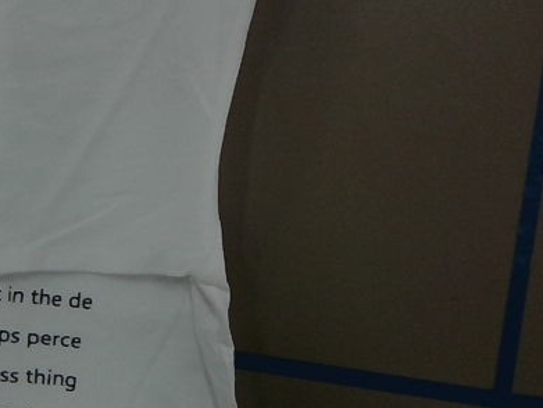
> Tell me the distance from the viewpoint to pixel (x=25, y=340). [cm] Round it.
36
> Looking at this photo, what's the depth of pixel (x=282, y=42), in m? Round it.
0.36
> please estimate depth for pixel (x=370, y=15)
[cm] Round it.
36
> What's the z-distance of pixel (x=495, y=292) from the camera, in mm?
367
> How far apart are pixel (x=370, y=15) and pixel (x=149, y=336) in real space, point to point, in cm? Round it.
22
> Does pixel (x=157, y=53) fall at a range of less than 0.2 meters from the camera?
No
